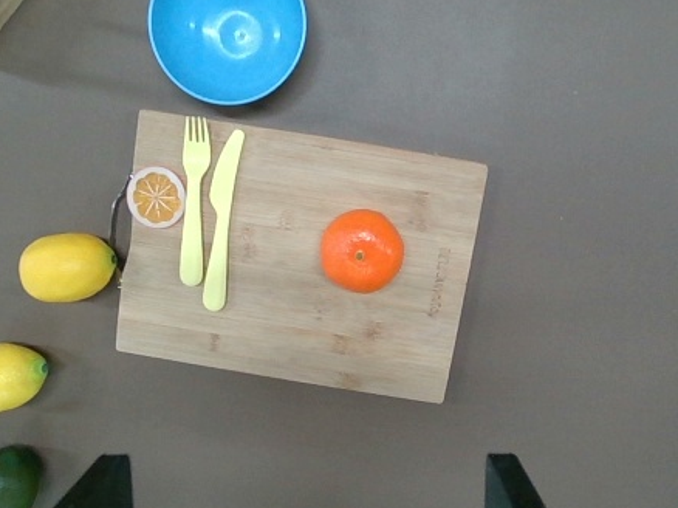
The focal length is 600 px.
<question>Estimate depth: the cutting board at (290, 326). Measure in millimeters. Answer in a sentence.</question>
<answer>In camera coordinates, the cutting board at (290, 326) has a depth of 583 mm.</answer>
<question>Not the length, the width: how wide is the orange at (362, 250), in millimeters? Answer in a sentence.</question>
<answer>In reality, the orange at (362, 250) is 71 mm wide.</answer>
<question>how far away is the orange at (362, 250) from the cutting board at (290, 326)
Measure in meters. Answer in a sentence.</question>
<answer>Taking depth into account, the cutting board at (290, 326) and the orange at (362, 250) are 0.125 m apart.</answer>
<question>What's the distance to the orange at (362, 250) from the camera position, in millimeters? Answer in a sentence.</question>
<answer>The orange at (362, 250) appears at a camera distance of 510 mm.</answer>
